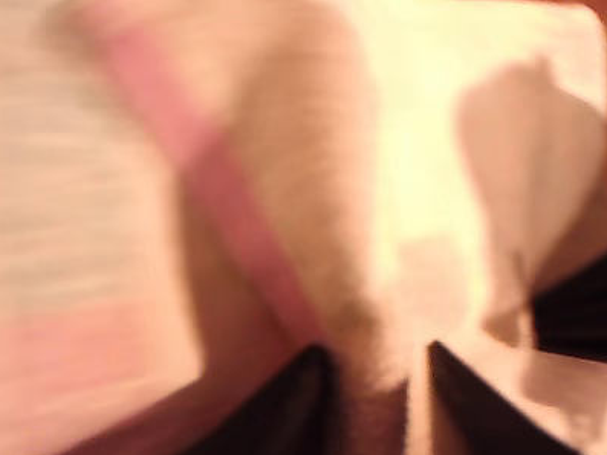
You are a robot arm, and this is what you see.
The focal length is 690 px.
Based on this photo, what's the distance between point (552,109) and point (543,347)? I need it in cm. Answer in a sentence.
Measured in 3D, the distance from point (552,109) to point (543,347) is 9.2 cm.
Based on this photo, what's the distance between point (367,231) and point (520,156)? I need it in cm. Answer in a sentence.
Measured in 3D, the distance from point (367,231) to point (520,156) is 11.1 cm.
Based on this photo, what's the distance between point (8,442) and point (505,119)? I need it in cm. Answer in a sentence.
Measured in 3D, the distance from point (8,442) to point (505,119) is 17.8 cm.
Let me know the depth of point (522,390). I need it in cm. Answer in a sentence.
Point (522,390) lies at roughly 20.4 cm from the camera.
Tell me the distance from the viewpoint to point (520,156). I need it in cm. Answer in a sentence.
Point (520,156) is at a depth of 23.1 cm.
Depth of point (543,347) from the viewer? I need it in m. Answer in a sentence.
Point (543,347) has a depth from the camera of 0.215 m.
